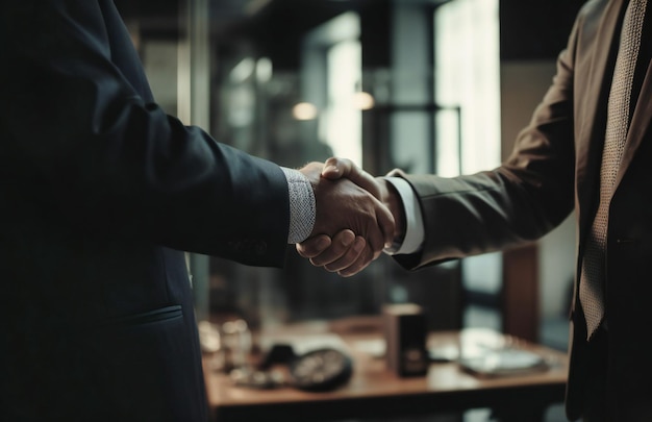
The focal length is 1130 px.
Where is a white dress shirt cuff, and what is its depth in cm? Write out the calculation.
Pixel: (409, 219)
Edges: (403, 178), (410, 252)
Size in the image = sqrt((410 - 403)^2 + (252 - 178)^2) = 74 px
True size ≈ 10.0 cm
Distance = focal length * true size / size in the image = 1130 * 10.0 / 74 = 152.7 cm
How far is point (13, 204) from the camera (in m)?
1.186
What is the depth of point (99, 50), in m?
1.194
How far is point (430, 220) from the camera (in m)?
1.499
